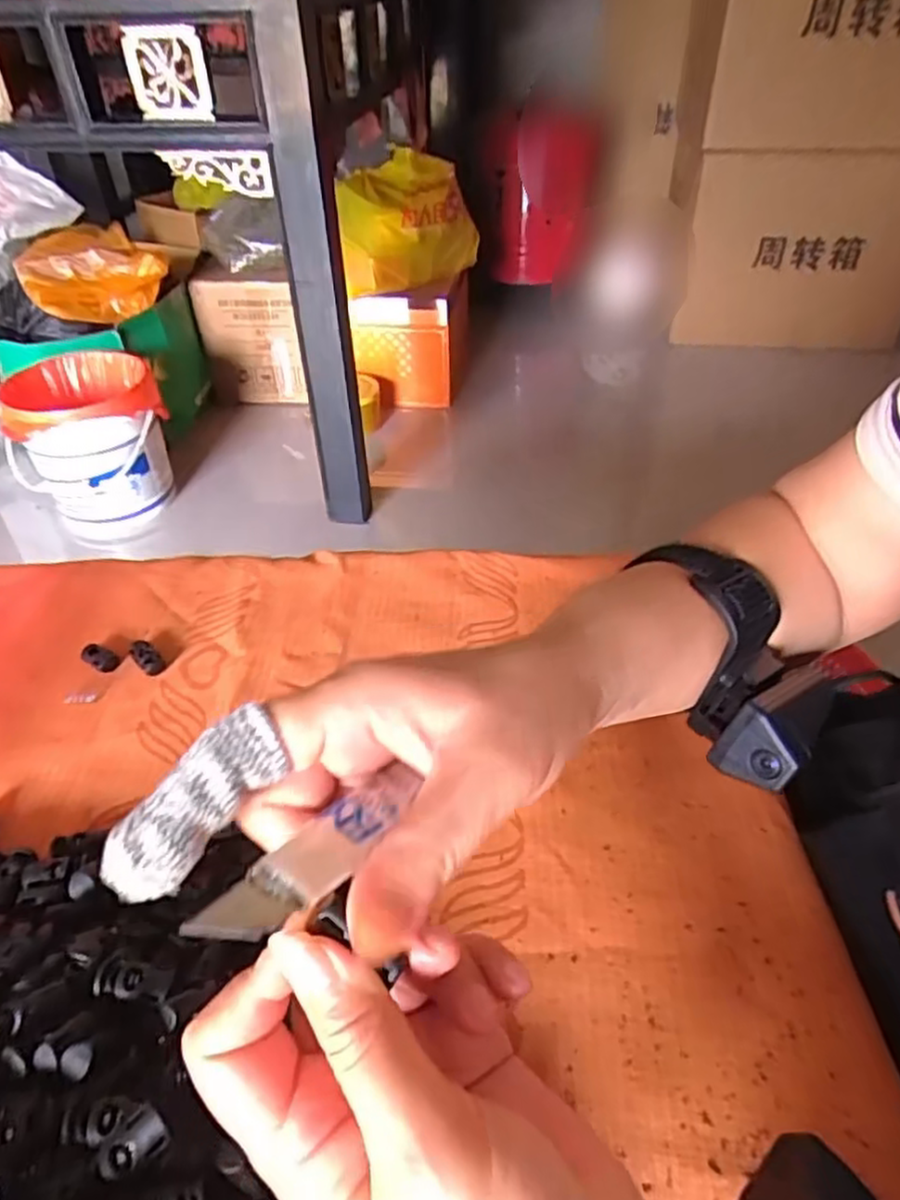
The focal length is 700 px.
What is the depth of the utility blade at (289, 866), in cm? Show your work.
Endpoints: (190, 938), (409, 768)
True size ≈ 7.5 cm
Apparent size = √((409 - 190)² + (938 - 768)²) = 277 px
Depth = focal length · true size / apparent size = 700 · 7.5 / 277 = 19.0 cm
